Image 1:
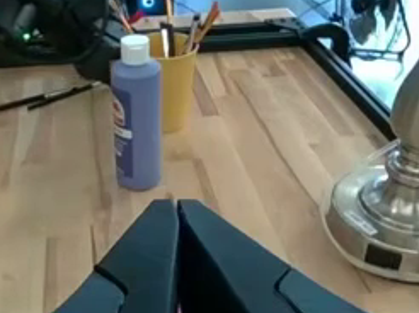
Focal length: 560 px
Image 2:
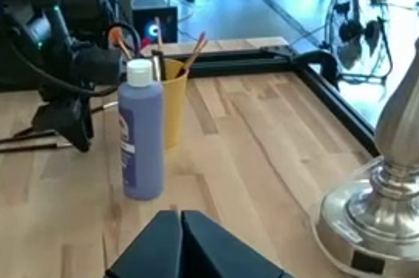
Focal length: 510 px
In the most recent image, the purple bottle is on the left.
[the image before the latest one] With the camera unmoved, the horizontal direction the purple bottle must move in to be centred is right.
